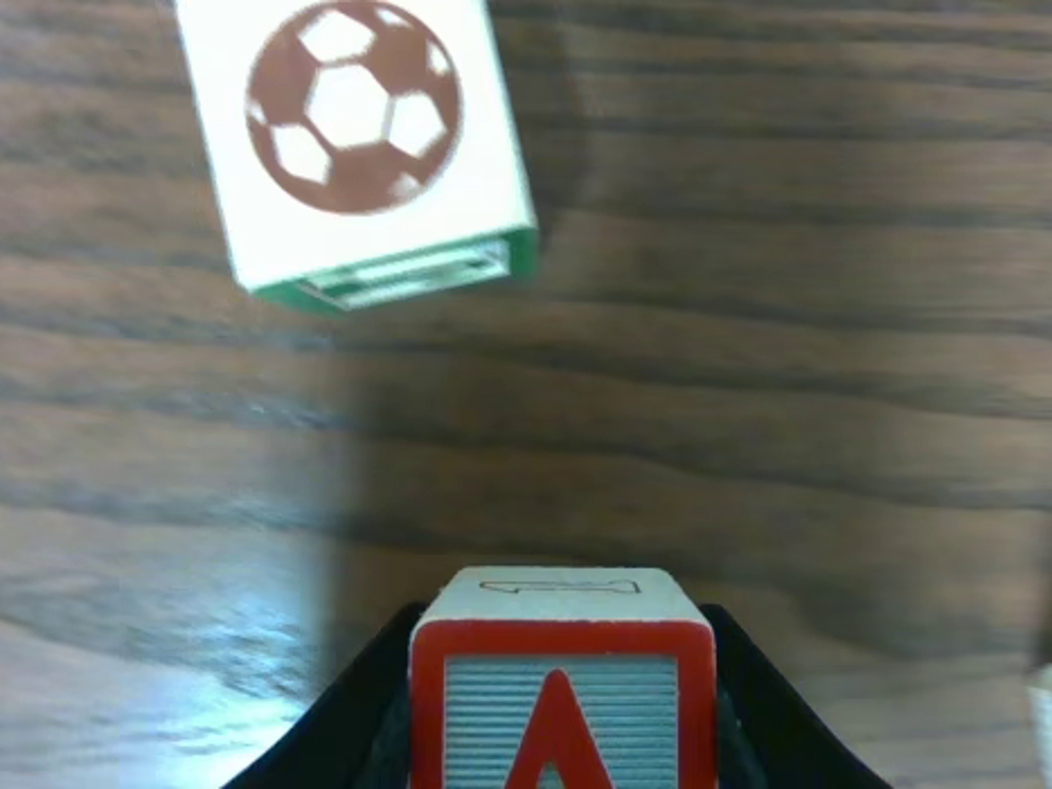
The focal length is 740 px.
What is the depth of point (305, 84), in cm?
7.0
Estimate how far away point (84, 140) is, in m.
0.099
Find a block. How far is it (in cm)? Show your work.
Position in the image: (564, 657)
Opposite edges: (411, 678), (715, 678)
Span in pixels = 715 - 411 = 304 px
Physical span ~ 3.0 cm
Depth = focal length * physical span / span in pixels = 740 * 3.0 / 304 = 7.3 cm
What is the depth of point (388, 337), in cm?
10.0
